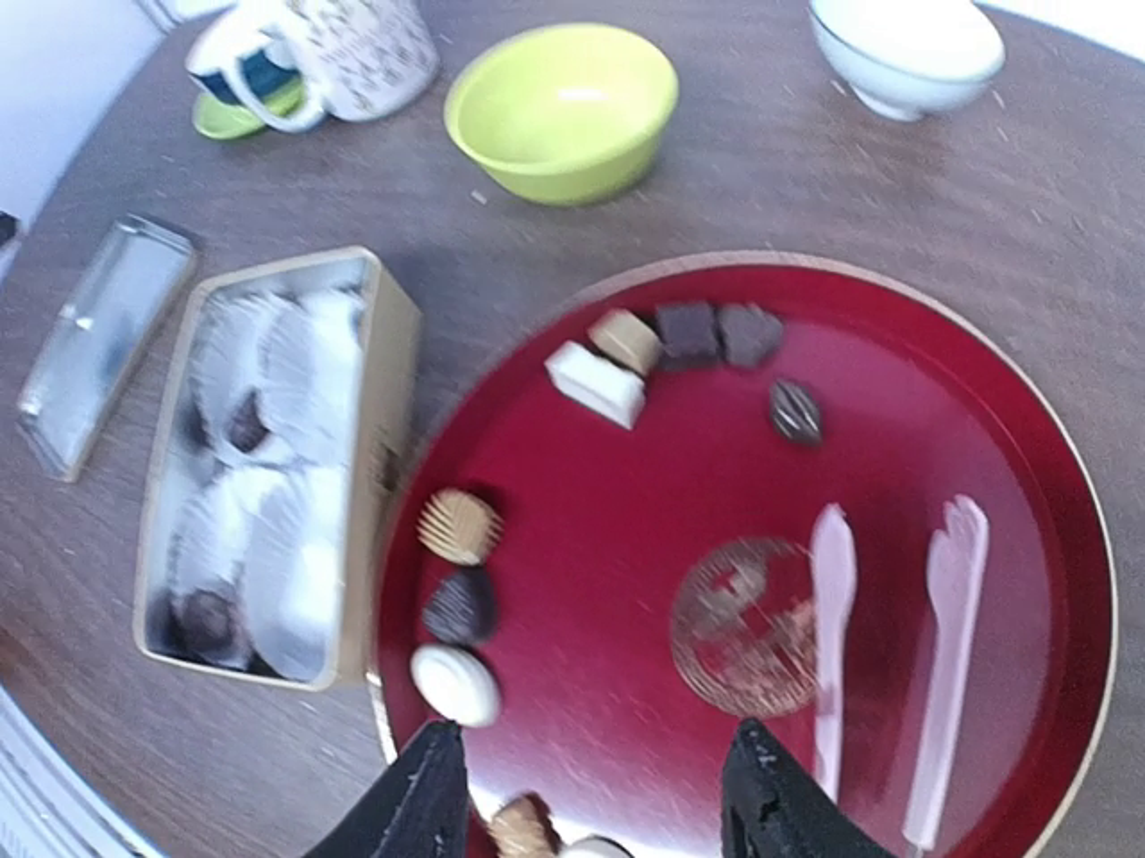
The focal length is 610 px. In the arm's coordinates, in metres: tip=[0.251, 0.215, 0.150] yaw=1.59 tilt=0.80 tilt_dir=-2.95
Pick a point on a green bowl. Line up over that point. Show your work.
Green bowl: at (562, 108)
Where the gripper would land: (654, 693)
Gap right in the image ~ -0.031 m
Gap up in the image ~ 0.300 m
Image right, in the arm's axes = (cos(yaw), sin(yaw)) = (cos(1.59), sin(1.59)) = (-0.019, 1.000)
Image up, in the arm's axes = (-sin(yaw), cos(yaw)) = (-1.000, -0.019)
Move = gap right * image right + gap up * image up = -0.031 * (-0.019, 1.000) + 0.300 * (-1.000, -0.019) = (-0.299, -0.037) m
Target = tip + move = (0.251, 0.215) + (-0.299, -0.037) = (-0.048, 0.178) m
Distance to move = sqrt((-0.299)**2 + (-0.037)**2) = 0.301 m
Lined up already (within 0.02 m)? 0.301 >= 0.02, so no
